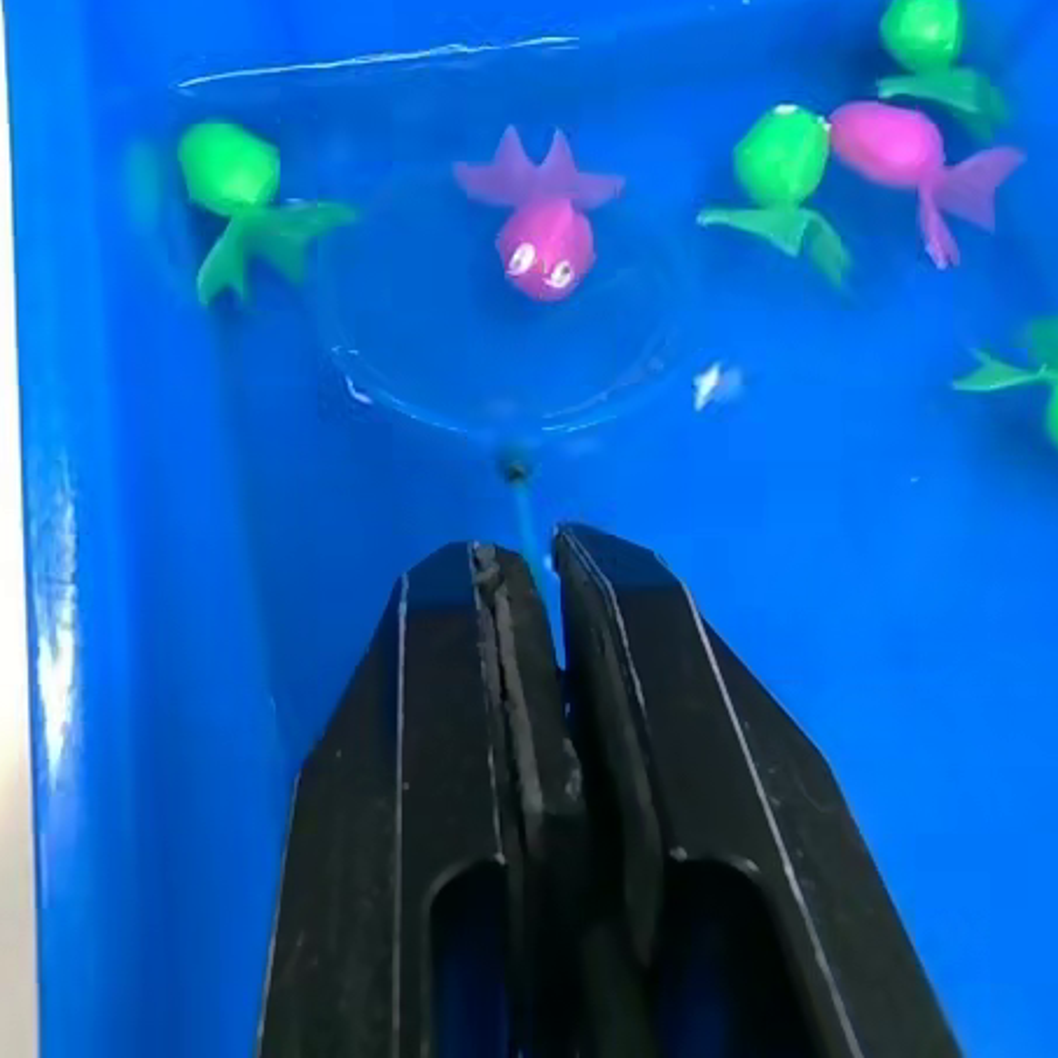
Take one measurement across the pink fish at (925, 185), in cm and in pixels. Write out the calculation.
True size ≈ 3.6 cm
Endpoints: (833, 145), (994, 215)
Apparent size = √((994 - 833)² + (215 - 145)²) = 176 px
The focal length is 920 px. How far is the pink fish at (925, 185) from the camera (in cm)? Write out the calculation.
Distance = focal length · true size / apparent size = 920 · 3.6 / 176 = 18.8 cm
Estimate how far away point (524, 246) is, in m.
0.165
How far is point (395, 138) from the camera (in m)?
0.186
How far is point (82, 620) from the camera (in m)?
0.085
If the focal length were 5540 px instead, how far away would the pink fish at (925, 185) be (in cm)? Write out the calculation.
Distance = focal length · true size / apparent size = 5540 · 3.6 / 176 = 113.3 cm
